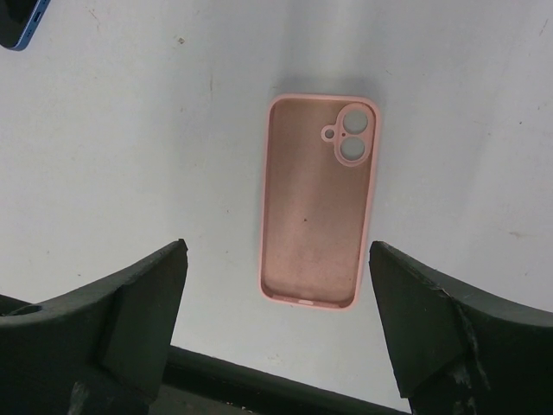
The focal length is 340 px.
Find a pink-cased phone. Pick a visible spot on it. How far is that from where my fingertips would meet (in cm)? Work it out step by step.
Where the fingertips would meet: at (277, 247), depth ≈ 14.9 cm
Pink-cased phone: at (320, 156), depth ≈ 23.7 cm
Forward = object depth - fingertip depth = 23.7 - 14.9 = 8.8 cm
Right of the fingertips ≈ 2.9 cm
Down from the fingertips ≈ -5.4 cm
Total distance = √(forward² + right² + down²) = √(8.8² + 2.9² + (-5.4)²) = 10.7 cm
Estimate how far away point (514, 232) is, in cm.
22.6
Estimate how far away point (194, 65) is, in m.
0.239
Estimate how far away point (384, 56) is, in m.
0.216
